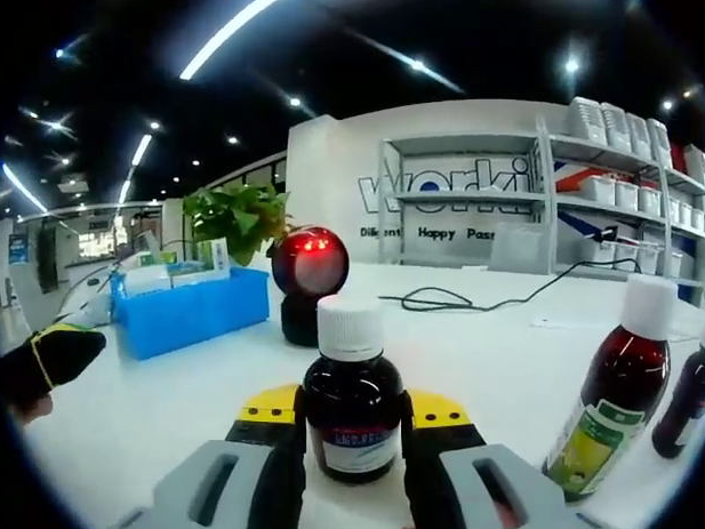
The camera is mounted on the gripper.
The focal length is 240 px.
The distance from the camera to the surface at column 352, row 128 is 2735mm.
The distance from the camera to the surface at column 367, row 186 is 2739mm.
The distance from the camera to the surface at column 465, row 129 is 2077mm.
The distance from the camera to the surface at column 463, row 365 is 213mm.
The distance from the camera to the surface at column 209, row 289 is 273mm.
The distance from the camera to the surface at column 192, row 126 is 2680mm.
